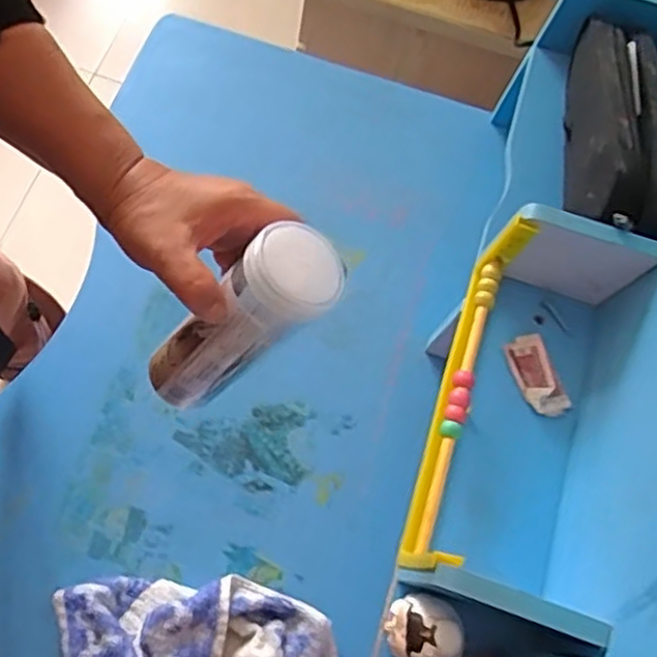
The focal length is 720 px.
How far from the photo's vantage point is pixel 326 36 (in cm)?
102.2

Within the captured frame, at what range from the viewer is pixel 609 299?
566 millimetres

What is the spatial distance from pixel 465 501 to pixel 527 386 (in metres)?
0.097

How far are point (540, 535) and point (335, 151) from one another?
0.472 metres

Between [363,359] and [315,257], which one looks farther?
[363,359]

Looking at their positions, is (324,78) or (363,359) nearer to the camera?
(363,359)

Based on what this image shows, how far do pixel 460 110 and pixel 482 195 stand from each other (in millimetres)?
102

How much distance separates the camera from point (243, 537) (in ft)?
2.080

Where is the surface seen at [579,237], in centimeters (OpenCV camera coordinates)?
(17.0, -6.5, 51.5)

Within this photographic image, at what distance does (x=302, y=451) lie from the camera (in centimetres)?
66.6

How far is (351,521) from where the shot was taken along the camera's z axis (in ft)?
2.127

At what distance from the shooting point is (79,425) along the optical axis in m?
0.645

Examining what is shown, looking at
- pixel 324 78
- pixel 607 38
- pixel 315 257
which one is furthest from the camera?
pixel 324 78

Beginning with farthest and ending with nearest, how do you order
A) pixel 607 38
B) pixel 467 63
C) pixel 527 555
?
pixel 467 63
pixel 607 38
pixel 527 555

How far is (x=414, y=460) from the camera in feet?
2.189

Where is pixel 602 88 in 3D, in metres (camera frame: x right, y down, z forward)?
(0.207, -0.186, 0.563)

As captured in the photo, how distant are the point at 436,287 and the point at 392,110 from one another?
0.219 meters

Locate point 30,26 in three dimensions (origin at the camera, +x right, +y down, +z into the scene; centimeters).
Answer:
(-16.3, -16.6, 36.5)

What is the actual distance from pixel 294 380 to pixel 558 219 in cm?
28.6

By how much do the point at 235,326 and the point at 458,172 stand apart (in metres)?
0.484

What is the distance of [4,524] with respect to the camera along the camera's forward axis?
0.607 meters

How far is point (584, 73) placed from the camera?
60.3 cm

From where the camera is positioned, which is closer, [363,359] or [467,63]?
[363,359]
